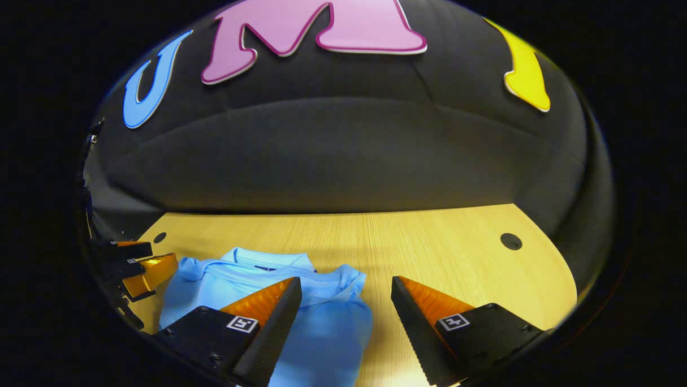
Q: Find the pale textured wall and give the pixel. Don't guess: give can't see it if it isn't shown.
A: can't see it
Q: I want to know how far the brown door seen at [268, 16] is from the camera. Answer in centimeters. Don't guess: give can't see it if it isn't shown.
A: can't see it
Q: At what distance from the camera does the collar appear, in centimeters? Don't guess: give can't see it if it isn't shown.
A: 25.8 centimeters
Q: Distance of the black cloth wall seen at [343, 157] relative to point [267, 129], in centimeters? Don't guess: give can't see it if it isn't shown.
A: 13.2 centimeters
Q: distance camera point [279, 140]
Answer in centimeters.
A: 26.3 centimeters
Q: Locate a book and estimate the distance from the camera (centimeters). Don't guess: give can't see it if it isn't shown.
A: can't see it
